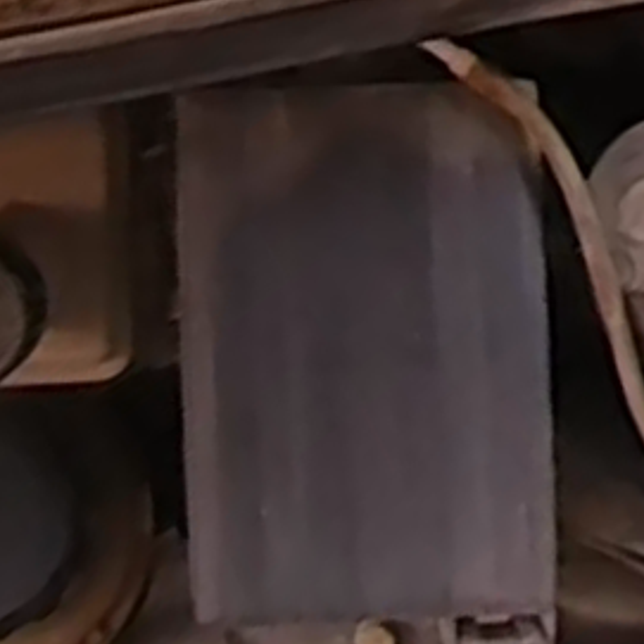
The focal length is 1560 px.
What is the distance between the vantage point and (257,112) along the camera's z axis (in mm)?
400

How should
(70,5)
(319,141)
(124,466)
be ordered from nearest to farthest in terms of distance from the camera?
(70,5), (319,141), (124,466)

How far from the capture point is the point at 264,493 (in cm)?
40.5

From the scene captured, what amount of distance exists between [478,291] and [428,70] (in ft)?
0.195

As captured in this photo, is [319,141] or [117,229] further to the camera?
[117,229]

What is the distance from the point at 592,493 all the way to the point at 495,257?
11.2cm

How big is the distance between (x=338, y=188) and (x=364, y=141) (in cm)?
1.4

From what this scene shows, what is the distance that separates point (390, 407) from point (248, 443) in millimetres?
38

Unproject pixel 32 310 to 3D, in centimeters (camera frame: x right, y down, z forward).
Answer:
(-7.6, -0.3, 41.0)

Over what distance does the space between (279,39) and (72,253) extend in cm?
15.7

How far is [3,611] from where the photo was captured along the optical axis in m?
0.454

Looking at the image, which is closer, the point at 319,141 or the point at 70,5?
the point at 70,5

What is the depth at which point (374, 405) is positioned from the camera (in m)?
0.409

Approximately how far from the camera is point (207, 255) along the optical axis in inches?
15.87

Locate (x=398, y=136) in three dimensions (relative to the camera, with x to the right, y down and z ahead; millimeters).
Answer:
(20, -48, 400)

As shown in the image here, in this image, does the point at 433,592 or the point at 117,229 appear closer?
the point at 433,592

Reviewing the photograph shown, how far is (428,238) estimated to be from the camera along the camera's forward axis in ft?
1.325

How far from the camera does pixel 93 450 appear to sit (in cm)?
46.6

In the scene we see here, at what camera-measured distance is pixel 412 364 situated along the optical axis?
40.8 centimetres

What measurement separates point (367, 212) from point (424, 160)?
0.020 m

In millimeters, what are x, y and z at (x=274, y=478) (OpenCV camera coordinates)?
(-12, 40, 405)

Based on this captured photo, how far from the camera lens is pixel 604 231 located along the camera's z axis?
1.329 feet

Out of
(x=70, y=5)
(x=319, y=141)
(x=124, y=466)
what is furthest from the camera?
(x=124, y=466)
